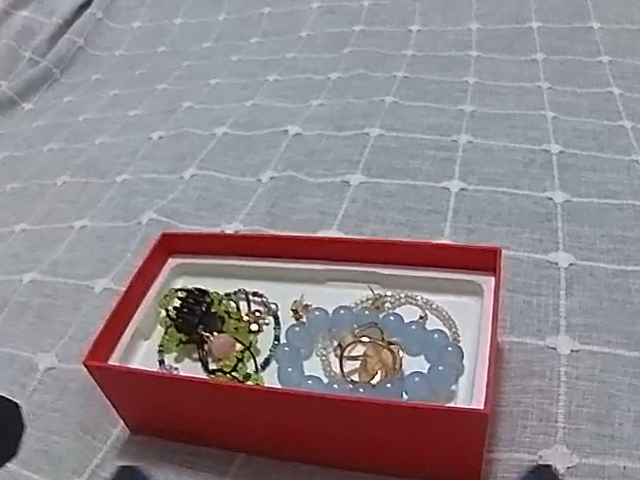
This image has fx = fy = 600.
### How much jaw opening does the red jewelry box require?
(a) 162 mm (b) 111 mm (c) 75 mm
b

